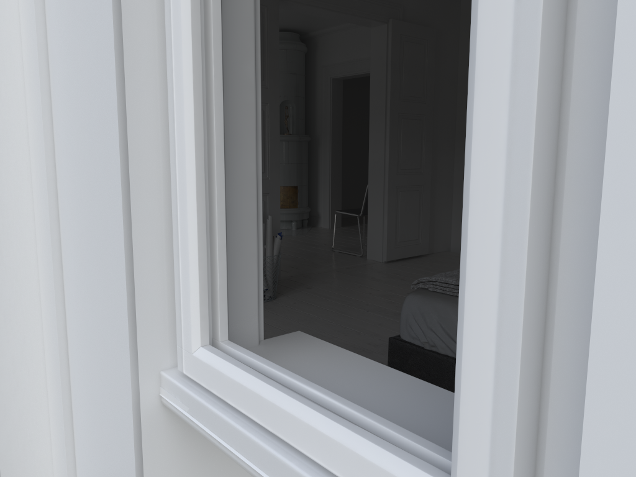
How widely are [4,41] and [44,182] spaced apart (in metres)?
0.41

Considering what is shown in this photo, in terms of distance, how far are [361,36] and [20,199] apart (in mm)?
6281

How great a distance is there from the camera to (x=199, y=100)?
0.62 meters

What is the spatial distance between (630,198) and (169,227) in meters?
0.56

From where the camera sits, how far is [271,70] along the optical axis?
4.38m

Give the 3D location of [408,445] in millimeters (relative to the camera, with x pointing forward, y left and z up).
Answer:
(450, -74, -171)

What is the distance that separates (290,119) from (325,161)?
2.54 ft

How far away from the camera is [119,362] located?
127cm

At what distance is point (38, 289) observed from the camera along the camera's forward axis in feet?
5.51

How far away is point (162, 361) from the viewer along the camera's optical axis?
0.72 metres

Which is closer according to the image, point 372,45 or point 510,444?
point 510,444

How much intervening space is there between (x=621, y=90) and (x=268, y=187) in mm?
4281

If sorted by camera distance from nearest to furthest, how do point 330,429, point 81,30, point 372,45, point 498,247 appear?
point 498,247 < point 330,429 < point 81,30 < point 372,45

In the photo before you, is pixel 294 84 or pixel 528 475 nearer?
pixel 528 475

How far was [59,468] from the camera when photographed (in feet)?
5.60

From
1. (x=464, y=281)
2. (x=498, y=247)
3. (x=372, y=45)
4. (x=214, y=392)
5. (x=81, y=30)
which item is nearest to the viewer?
(x=498, y=247)

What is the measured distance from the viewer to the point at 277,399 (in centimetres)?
54

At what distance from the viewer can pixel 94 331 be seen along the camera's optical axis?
1.39 m

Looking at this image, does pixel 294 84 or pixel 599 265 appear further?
pixel 294 84

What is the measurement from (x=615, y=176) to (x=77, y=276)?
144 cm

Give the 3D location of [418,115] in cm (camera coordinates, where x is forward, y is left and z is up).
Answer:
(559, -102, 123)

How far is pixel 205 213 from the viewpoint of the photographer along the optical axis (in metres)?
0.65

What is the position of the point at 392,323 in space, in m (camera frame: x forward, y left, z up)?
(3.61, -0.49, -0.57)
